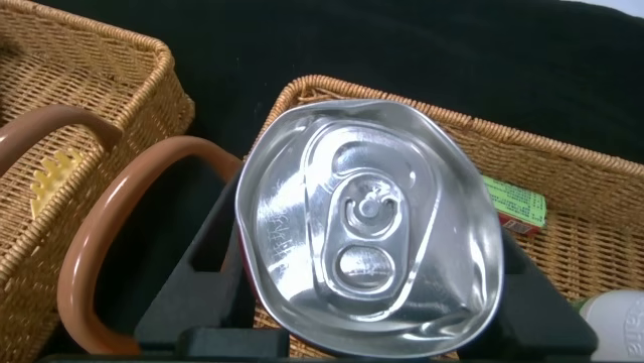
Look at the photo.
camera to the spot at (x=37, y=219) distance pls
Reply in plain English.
The z-distance from the camera to the spot at (x=37, y=219) is 18.1cm.
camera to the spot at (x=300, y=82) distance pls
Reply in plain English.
The z-distance from the camera to the spot at (x=300, y=82) is 23.7cm.
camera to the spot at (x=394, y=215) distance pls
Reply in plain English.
The z-distance from the camera to the spot at (x=394, y=215) is 8.2cm.
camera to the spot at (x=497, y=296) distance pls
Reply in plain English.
The z-distance from the camera to the spot at (x=497, y=296) is 7.5cm.
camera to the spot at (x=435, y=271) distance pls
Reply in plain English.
The z-distance from the camera to the spot at (x=435, y=271) is 7.8cm.
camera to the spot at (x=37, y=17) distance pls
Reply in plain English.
The z-distance from the camera to the spot at (x=37, y=17) is 27.6cm.
